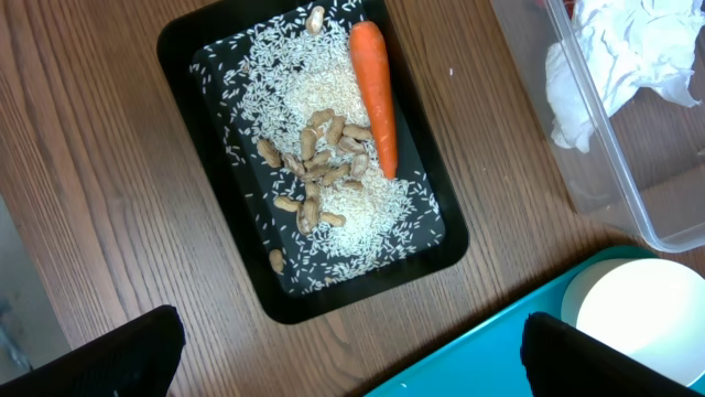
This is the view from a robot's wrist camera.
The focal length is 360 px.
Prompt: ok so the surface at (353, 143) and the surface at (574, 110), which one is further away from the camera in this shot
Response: the surface at (353, 143)

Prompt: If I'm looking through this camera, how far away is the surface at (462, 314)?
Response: roughly 13.7 in

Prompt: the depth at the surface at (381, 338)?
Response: roughly 13.8 in

